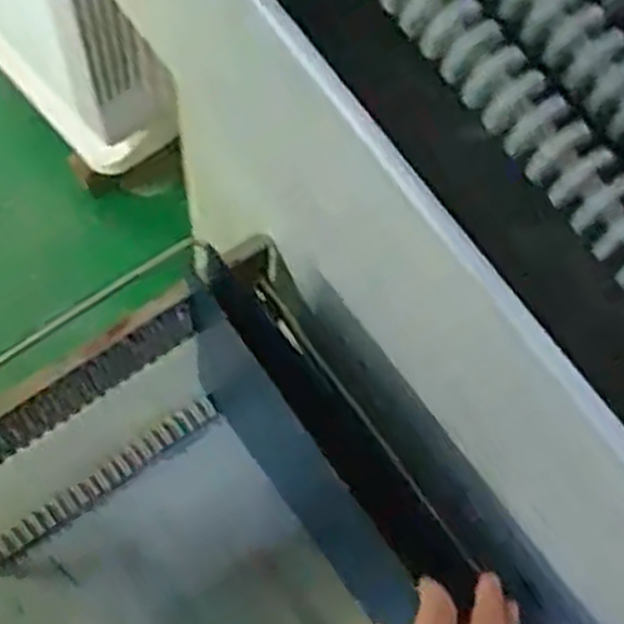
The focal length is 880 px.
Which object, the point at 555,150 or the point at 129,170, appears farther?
the point at 129,170

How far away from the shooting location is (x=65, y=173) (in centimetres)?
170.1

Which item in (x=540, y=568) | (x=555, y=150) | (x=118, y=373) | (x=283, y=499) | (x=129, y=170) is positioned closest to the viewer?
(x=555, y=150)

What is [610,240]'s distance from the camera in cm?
52.5

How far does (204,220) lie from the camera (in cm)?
82.4

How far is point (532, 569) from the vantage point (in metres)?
0.693

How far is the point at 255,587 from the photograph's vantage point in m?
0.875

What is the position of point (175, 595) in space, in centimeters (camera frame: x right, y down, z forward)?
(-14.1, 29.6, 88.4)

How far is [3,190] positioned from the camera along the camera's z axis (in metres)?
1.733

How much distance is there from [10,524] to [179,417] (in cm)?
21.9

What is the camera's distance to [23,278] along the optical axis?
168.5 centimetres

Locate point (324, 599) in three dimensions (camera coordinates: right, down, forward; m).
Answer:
(0.013, 0.285, 0.853)

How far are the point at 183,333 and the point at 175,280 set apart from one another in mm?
65

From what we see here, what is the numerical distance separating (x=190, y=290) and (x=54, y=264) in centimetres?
99.0

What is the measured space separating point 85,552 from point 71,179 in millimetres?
960

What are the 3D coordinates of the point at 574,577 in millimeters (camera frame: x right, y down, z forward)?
(194, 197, 657)

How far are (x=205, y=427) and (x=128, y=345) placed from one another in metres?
0.189

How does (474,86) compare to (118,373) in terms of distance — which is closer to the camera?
(474,86)

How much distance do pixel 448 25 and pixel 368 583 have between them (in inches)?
20.15

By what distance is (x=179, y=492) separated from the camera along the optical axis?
93.7 centimetres

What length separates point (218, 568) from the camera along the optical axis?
2.927 ft

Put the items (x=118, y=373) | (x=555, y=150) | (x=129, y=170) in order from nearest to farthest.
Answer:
(x=555, y=150), (x=118, y=373), (x=129, y=170)
